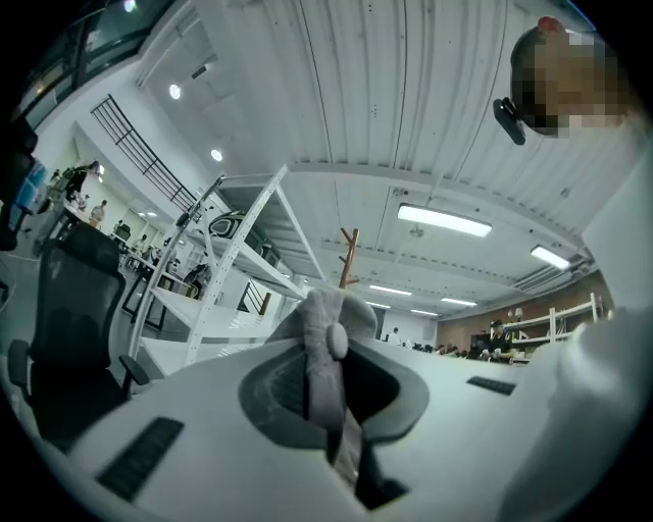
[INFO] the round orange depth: No round orange visible
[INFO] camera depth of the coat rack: 2.4 feet
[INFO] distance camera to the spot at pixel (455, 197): 4.1 feet
